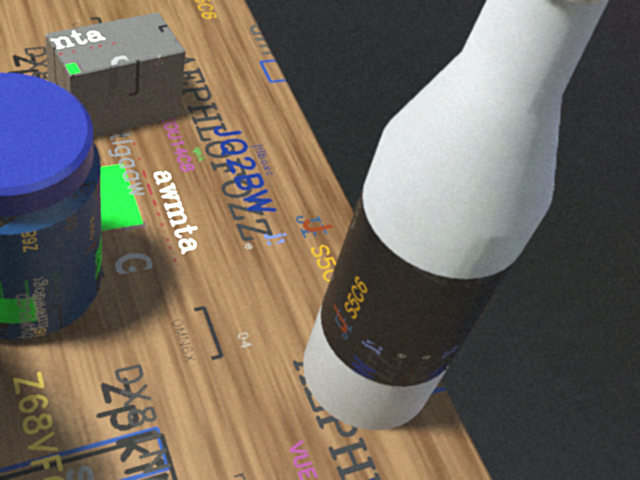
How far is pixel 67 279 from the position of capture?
0.335 m

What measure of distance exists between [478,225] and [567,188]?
120.4 cm

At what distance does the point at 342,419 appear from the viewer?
0.363 metres

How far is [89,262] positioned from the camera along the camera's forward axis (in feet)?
1.128

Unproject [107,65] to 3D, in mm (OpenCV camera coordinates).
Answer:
(-103, -85, 405)

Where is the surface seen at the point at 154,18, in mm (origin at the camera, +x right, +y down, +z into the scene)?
(-86, -115, 434)

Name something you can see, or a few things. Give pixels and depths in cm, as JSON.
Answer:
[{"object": "box", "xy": [120, 71], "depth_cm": 41.1}]

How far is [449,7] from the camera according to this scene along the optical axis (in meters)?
1.660

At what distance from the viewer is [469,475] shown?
0.360 metres

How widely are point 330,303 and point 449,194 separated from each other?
94mm

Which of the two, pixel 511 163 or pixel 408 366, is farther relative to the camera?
pixel 408 366

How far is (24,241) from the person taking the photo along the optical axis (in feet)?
0.993

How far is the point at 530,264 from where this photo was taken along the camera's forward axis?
1278mm

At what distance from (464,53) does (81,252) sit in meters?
0.173

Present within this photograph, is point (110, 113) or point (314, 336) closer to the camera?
point (314, 336)

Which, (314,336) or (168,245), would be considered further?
(168,245)

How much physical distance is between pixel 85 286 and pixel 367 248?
13.2 cm

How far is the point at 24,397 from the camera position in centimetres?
34.3
